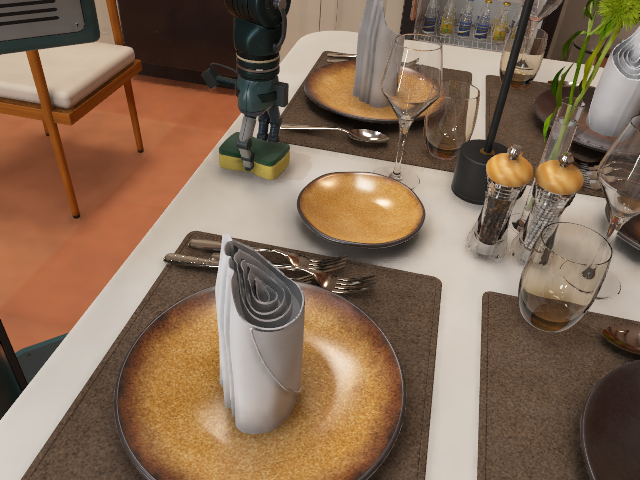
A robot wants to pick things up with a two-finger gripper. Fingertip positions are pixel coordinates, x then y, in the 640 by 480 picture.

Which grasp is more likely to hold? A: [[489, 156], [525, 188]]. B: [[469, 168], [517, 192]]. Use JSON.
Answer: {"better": "A", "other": "misses"}

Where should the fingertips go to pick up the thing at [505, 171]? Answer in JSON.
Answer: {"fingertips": [[484, 160], [530, 184]]}

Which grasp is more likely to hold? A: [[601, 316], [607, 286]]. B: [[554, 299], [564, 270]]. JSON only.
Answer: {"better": "B", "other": "finger_hits_object"}

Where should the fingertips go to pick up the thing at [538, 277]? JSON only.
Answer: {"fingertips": [[519, 259], [603, 294]]}

